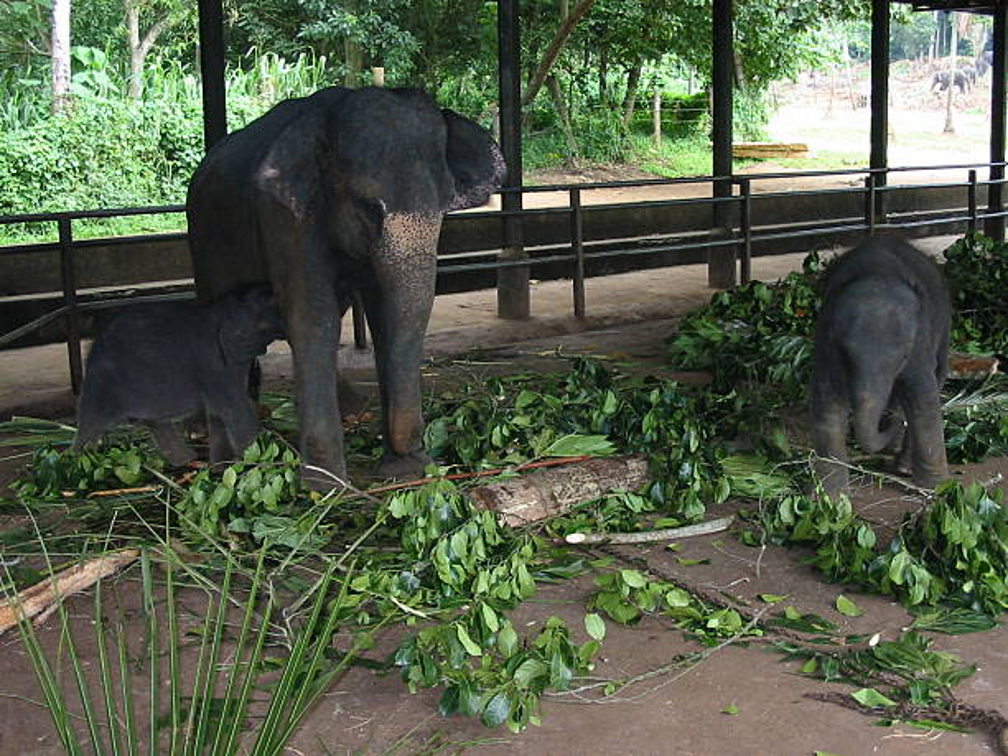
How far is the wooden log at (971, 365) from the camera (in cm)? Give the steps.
Edges: (948, 364), (998, 367)
Actual size ≈ 24.1 cm
Apparent size = sqrt((998 - 948)^2 + (367 - 364)^2) = 50 px
Focal length ≈ 1290 px
Distance from the camera = focal length * actual size / apparent size = 1290 * 24.1 / 50 = 621.8 cm
